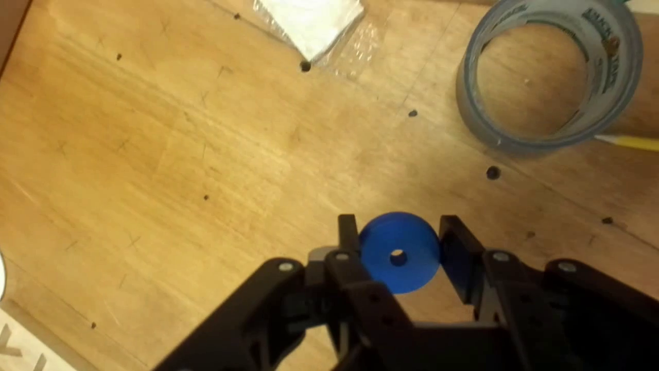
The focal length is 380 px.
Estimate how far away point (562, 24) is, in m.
0.23
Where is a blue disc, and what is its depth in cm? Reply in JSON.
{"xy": [400, 241], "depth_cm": 16.0}
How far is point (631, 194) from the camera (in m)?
0.24
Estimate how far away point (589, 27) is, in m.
0.22
